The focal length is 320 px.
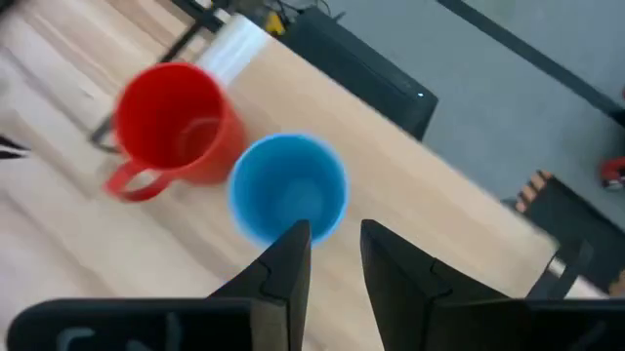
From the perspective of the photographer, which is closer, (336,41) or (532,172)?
(336,41)

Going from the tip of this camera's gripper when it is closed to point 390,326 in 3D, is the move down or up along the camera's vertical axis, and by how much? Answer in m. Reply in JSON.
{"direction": "down", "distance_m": 0.019}

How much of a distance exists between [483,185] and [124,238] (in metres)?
1.233

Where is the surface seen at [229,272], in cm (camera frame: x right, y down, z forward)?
(-11.4, 13.1, 43.9)

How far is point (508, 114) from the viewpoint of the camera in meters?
1.286

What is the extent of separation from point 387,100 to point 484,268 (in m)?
0.619

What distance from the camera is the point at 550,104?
4.222 ft

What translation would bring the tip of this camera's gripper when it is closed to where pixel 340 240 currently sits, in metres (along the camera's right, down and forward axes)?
(0.017, 0.040, 0.188)

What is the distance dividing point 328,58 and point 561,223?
3.574ft

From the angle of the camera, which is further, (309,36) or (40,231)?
(309,36)

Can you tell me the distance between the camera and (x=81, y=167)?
471 millimetres

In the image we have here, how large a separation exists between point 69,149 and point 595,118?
5.655ft

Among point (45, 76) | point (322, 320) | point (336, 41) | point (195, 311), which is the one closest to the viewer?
point (195, 311)

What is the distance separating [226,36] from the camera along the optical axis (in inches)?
13.41

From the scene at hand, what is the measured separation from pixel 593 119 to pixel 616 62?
287 millimetres

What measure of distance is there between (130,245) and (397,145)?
39.1 cm

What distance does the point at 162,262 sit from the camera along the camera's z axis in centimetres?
44.3

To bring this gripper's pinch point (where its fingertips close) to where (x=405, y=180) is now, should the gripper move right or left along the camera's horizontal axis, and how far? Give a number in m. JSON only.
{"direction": "right", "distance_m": 0.081}

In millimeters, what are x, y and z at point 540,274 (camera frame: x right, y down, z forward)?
(208, 87, 285)

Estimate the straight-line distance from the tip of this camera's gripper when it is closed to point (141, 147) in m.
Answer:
0.207

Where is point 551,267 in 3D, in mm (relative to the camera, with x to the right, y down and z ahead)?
(215, 80, 281)

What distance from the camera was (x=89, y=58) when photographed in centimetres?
50.5

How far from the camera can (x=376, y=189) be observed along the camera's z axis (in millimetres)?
305

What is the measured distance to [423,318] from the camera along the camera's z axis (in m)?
0.063

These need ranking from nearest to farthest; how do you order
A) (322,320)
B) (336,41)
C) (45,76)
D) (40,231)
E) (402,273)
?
1. (402,273)
2. (322,320)
3. (40,231)
4. (45,76)
5. (336,41)

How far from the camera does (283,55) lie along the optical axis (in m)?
0.332

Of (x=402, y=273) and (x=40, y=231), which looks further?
(x=40, y=231)
